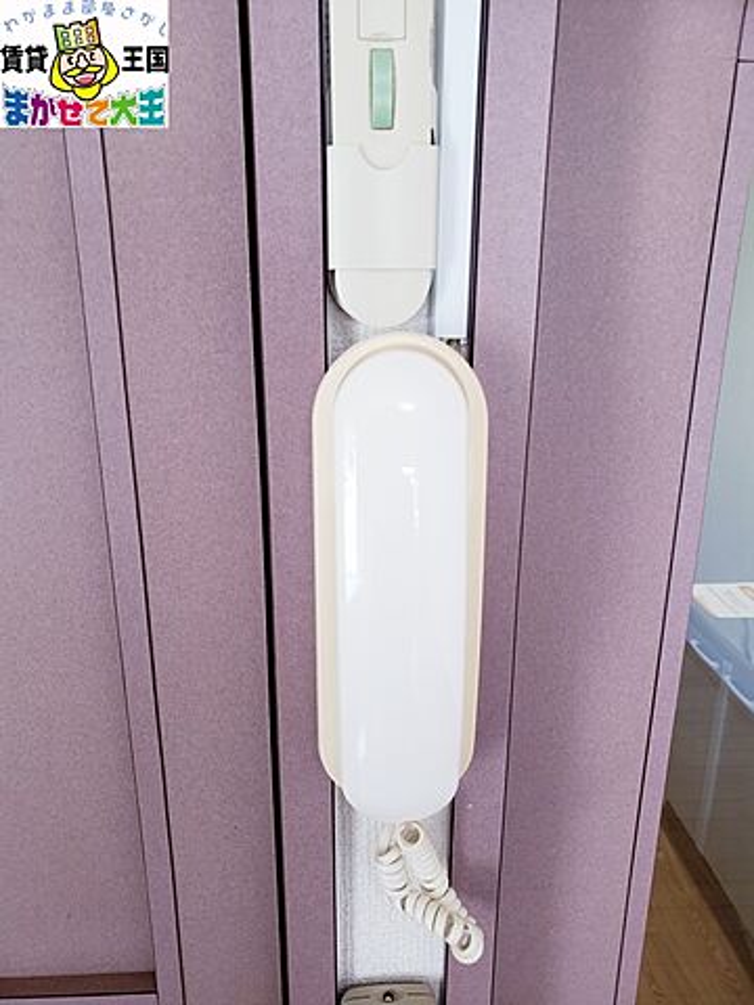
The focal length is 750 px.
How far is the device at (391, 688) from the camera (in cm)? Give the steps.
Endpoints: (402, 333), (402, 912)
Physical span ≈ 26.7 cm
Apparent span = 912 - 333 = 579 px
Depth = focal length × physical span / apparent span = 750 × 26.7 / 579 = 34.6 cm
